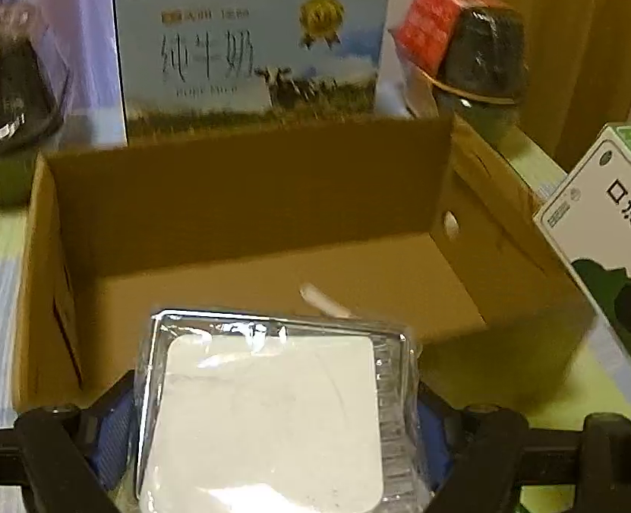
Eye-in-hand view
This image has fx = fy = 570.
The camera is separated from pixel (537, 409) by 394 millimeters.
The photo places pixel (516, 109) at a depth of 619 millimeters.
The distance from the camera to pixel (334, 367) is 141 millimeters.
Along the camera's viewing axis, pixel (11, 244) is 486 millimeters out.
